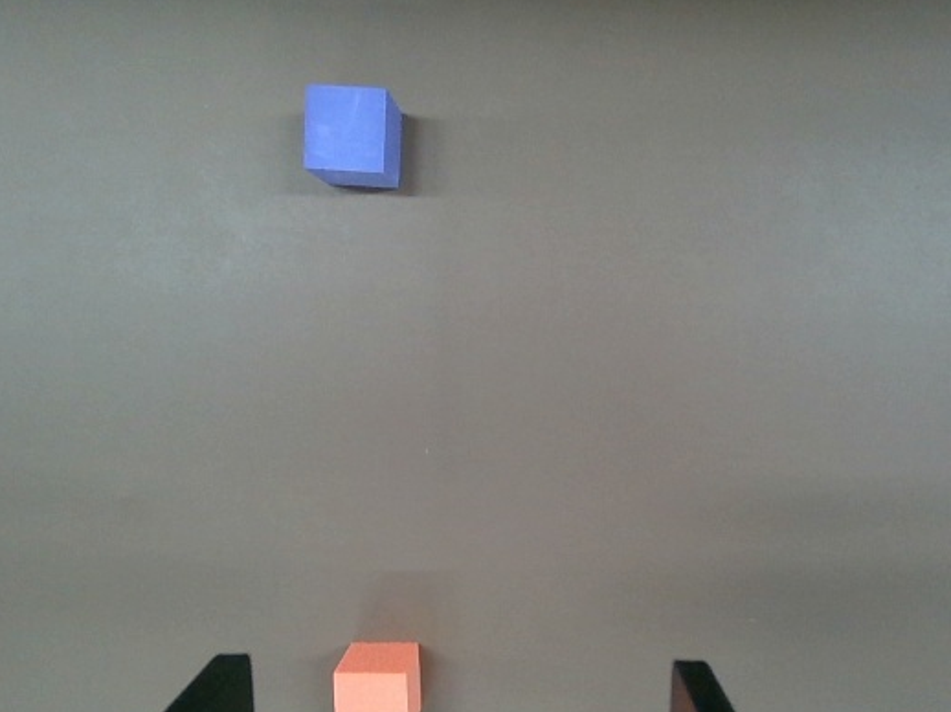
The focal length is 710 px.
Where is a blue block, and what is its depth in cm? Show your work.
Position in the image: (353, 122)
Opposite edges: (350, 187), (355, 88)
Size in pixels = sqrt((355 - 350)^2 + (187 - 88)^2) = 99 px
True size ≈ 7.1 cm
Depth = focal length * true size / size in pixels = 710 * 7.1 / 99 = 50.9 cm
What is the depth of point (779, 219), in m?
0.576
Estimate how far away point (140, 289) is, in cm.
59.3
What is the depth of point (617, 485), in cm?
60.7
